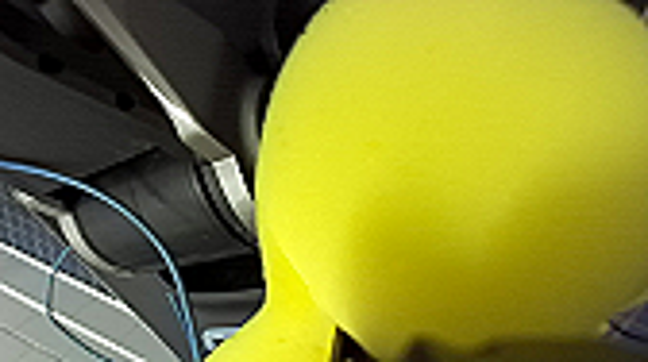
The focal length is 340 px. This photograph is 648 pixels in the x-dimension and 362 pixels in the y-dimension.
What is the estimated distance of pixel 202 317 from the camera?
356 millimetres

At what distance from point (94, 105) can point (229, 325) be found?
0.27m

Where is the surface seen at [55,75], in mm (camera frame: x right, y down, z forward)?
(-107, -45, 138)

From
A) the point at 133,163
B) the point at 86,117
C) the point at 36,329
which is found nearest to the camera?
the point at 86,117

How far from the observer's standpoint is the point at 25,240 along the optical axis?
1.04m

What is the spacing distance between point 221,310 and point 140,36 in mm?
265

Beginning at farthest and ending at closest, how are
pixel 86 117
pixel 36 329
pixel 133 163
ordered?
1. pixel 36 329
2. pixel 133 163
3. pixel 86 117

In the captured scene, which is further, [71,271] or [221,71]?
[71,271]

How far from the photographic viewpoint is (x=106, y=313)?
0.95m

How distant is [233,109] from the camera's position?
0.19m

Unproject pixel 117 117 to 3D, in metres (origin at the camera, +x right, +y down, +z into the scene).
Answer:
(-0.091, -0.031, 0.155)

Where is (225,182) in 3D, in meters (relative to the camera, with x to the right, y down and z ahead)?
(-0.049, -0.001, 0.184)

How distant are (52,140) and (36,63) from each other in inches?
1.95

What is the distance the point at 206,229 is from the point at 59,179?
8.4 cm

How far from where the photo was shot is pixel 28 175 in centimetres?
19.7

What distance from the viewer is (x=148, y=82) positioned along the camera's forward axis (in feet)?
0.52

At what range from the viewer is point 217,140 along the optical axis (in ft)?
0.56

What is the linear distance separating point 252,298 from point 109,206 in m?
0.14

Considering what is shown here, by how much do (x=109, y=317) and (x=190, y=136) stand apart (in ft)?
3.32

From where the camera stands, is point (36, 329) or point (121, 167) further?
point (36, 329)

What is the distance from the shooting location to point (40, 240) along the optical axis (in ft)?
3.32

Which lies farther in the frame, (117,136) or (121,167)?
(121,167)

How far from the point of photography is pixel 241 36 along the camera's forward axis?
11.00 inches
